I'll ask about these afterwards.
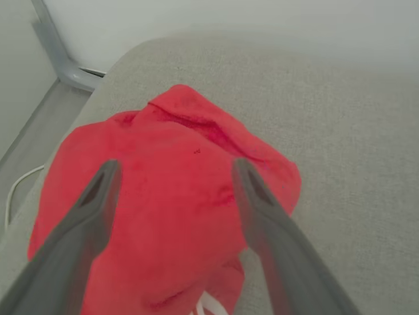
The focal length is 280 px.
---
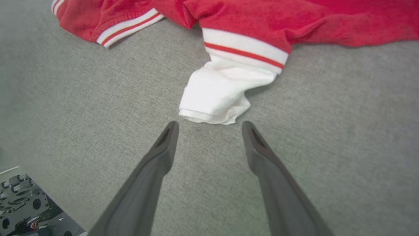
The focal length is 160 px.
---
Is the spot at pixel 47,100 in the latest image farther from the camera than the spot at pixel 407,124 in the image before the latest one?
no
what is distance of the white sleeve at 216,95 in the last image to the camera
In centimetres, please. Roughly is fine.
11
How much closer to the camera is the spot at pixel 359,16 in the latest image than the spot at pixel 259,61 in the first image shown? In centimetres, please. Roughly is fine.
23
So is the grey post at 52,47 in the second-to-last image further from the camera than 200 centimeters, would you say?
no
